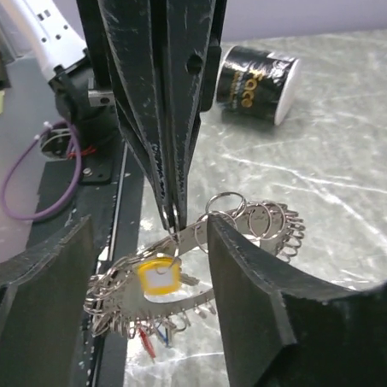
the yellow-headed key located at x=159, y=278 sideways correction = 0.4 centimetres to the right.
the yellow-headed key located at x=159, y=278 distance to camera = 18.2 centimetres.
